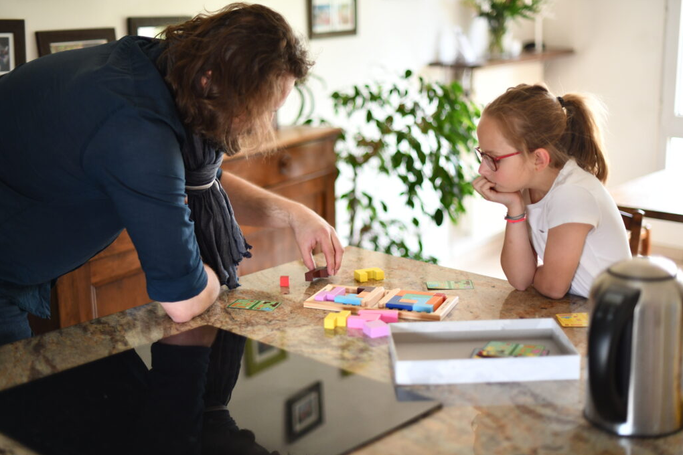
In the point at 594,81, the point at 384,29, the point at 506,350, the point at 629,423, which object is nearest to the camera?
the point at 629,423

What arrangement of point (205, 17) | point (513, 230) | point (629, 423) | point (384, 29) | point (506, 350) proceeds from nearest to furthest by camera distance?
point (629, 423) < point (506, 350) < point (205, 17) < point (513, 230) < point (384, 29)

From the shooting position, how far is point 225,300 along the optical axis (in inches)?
61.8

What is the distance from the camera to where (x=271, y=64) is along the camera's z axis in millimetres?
1358

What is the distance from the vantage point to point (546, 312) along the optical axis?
4.78 feet

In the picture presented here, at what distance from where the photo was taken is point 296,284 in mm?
1660

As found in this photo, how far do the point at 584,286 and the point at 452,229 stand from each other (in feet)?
10.7

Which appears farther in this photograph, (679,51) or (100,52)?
(679,51)

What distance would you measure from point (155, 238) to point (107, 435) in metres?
0.37

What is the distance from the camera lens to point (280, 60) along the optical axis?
137cm

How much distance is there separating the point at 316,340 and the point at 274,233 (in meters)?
1.70

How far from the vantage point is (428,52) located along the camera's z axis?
14.3 ft

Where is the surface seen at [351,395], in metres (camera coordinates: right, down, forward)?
(0.02, 0.27, 1.13)

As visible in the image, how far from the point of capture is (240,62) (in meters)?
1.33

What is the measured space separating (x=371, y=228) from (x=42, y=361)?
97.3 inches

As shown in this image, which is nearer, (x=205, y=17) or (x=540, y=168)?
(x=205, y=17)

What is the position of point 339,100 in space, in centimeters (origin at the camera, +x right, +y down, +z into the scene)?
(-1, -64, 351)

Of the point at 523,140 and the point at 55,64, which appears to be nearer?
the point at 55,64

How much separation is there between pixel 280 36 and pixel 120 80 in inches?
12.5

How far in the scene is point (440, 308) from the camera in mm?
1434

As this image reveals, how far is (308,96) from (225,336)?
7.92ft

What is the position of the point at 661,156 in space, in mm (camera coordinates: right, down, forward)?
(2194, -484, 4785)

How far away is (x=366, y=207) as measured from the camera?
3621mm
